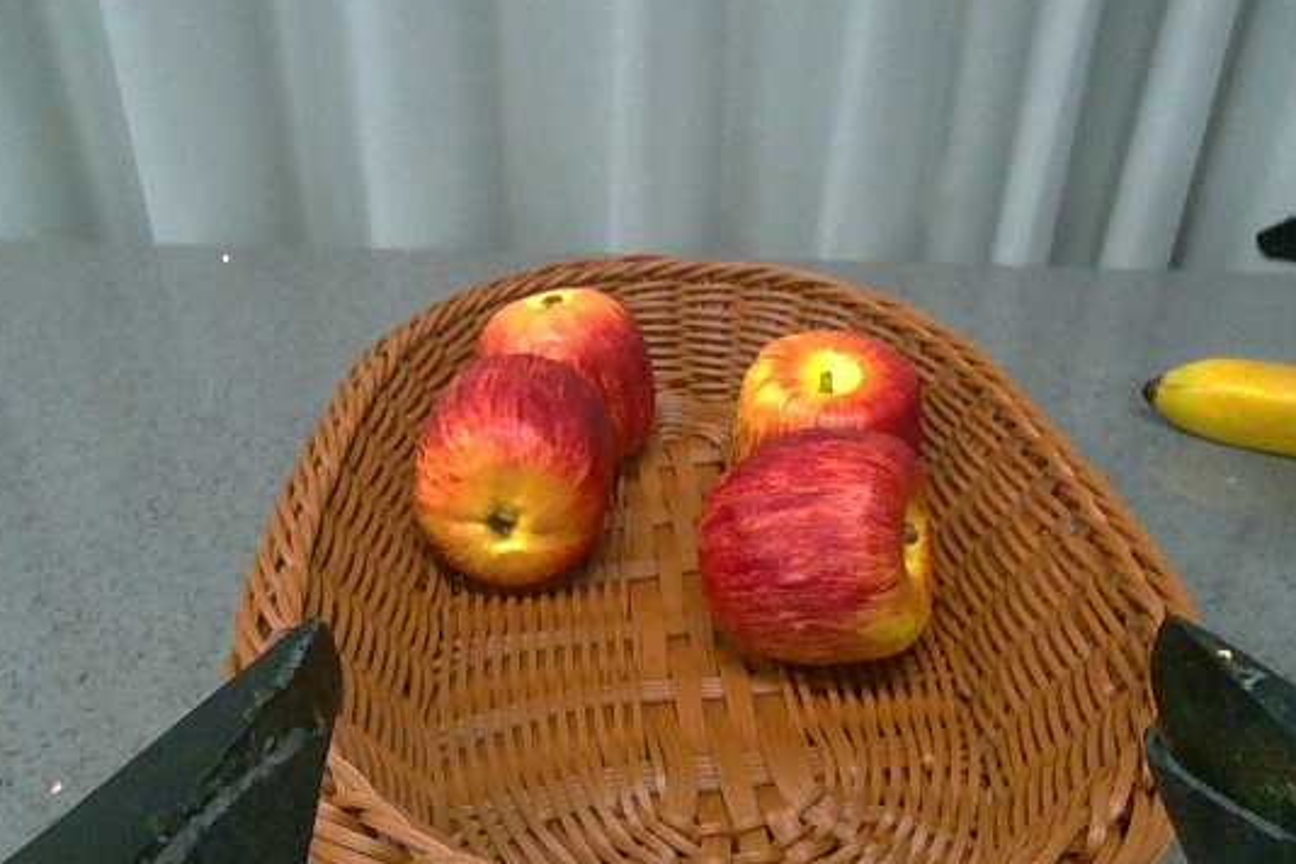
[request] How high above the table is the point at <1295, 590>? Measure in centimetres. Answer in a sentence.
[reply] Measured up from the table, the point at <1295, 590> is at 0.0 centimeters.
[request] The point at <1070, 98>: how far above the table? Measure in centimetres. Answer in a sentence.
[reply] Measured up from the table, the point at <1070, 98> is at 10.8 centimeters.
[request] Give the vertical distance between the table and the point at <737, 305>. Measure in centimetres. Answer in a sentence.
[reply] Relative to the table, the height of the point at <737, 305> is 5.4 centimeters.
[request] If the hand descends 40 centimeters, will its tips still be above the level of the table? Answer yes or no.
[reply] No.
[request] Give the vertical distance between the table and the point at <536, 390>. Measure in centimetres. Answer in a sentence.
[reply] The point at <536, 390> is 7.9 centimeters above the table.
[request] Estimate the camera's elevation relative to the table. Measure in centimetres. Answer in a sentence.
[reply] The lens's height over the table is 21.9 centimeters.
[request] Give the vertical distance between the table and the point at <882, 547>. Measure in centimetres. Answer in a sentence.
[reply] Measured up from the table, the point at <882, 547> is at 6.7 centimeters.
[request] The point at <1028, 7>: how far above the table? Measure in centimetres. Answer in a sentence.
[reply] Relative to the table, the height of the point at <1028, 7> is 15.8 centimeters.
